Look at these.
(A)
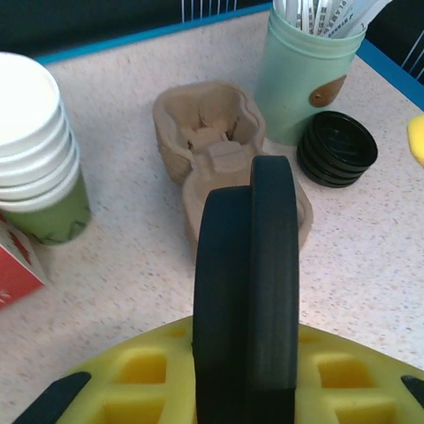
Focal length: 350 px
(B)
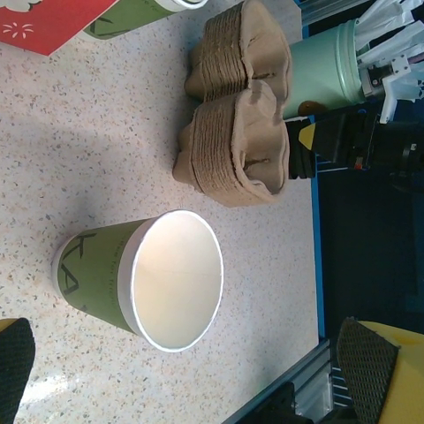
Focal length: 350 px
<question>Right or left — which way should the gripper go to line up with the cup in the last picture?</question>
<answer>left</answer>
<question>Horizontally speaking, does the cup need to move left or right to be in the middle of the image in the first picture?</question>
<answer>left</answer>
